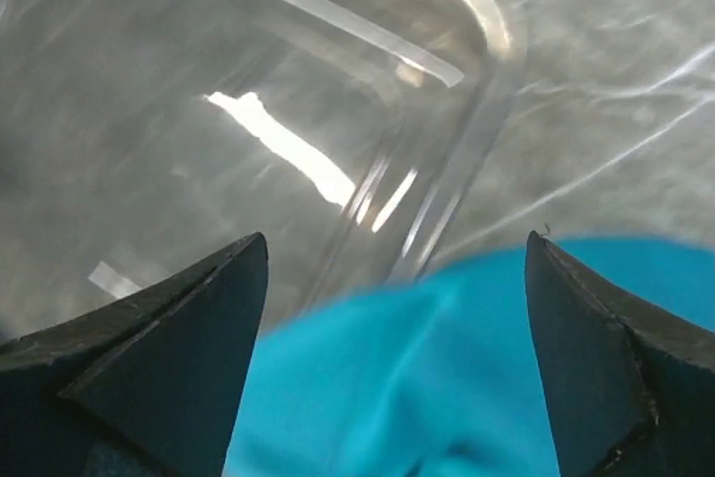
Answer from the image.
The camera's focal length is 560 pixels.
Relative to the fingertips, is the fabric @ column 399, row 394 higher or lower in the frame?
Lower.
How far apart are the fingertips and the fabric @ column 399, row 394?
Approximately 0.085 m.
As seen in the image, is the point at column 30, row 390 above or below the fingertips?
Below.
